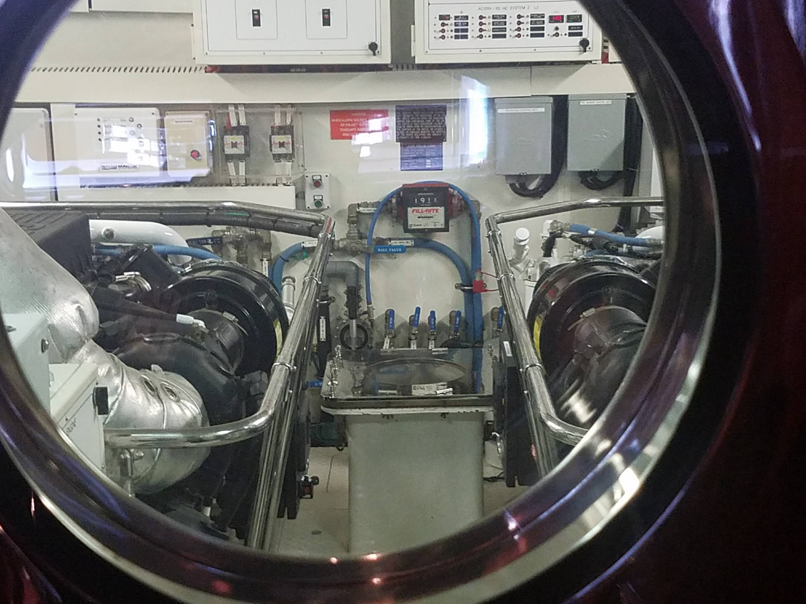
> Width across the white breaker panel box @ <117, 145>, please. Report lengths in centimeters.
31 centimeters, roughly.
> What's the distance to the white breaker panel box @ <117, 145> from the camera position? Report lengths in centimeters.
It's 413 centimeters away.
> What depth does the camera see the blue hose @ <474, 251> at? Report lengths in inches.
169 inches from the camera.
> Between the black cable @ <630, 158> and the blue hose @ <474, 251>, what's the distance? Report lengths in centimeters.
approx 68 centimeters
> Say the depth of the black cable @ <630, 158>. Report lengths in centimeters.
About 419 centimeters.
